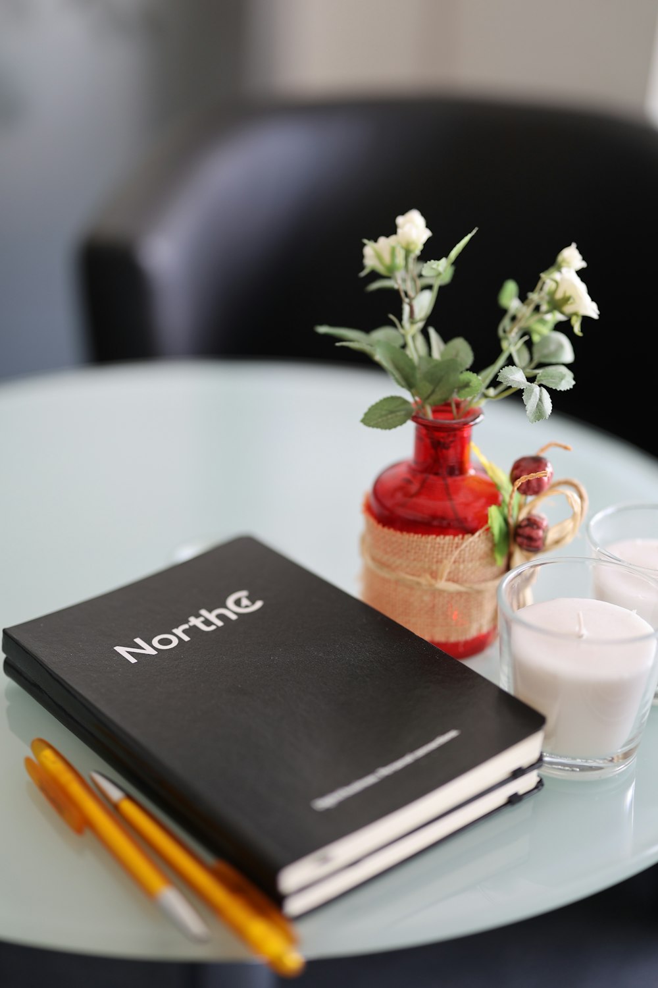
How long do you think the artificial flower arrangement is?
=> 20.0 cm.
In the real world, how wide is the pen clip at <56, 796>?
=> 0.8 cm.
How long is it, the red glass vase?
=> 11.6 cm.
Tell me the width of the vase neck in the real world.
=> 3.3 cm.
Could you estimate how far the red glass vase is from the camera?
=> 76.9 cm.
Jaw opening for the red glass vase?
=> 6.3 cm.
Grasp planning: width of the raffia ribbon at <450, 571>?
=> 11.5 cm.
